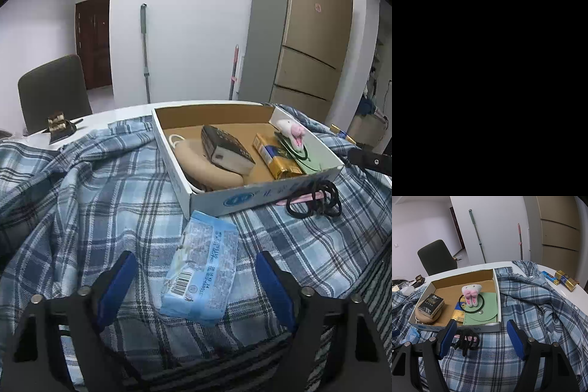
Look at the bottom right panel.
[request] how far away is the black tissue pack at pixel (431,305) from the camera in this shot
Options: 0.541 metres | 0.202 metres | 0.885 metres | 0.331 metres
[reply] 0.202 metres
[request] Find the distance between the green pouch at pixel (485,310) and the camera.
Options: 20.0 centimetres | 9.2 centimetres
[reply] 20.0 centimetres
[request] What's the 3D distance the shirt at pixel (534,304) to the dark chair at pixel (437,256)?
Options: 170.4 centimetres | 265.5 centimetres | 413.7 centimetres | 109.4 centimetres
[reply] 109.4 centimetres
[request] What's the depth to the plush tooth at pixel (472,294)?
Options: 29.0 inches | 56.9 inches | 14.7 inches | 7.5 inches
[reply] 7.5 inches
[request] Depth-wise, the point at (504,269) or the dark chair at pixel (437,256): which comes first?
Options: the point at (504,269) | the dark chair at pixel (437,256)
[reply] the point at (504,269)
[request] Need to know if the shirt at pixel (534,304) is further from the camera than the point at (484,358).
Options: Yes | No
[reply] Yes
